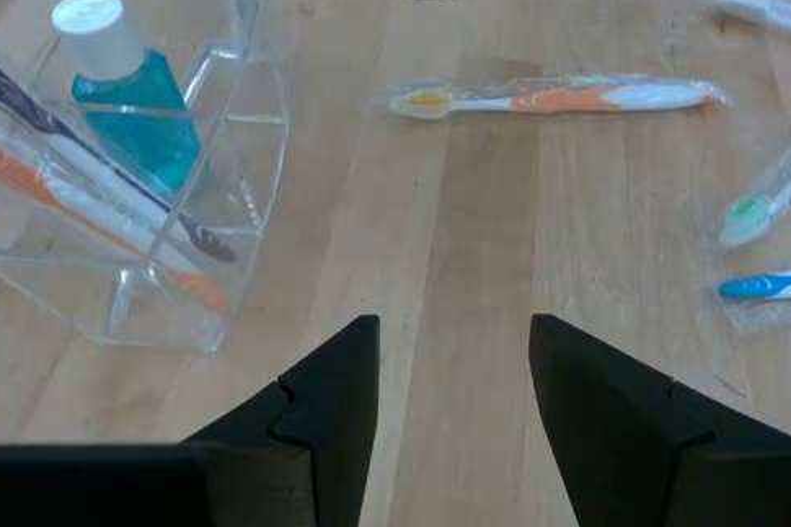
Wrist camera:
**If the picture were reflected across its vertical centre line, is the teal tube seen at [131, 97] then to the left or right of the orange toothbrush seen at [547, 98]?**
Right

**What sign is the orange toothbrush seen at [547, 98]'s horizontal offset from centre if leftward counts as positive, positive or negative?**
Negative

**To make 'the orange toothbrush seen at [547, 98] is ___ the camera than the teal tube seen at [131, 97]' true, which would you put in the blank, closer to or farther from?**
Farther from

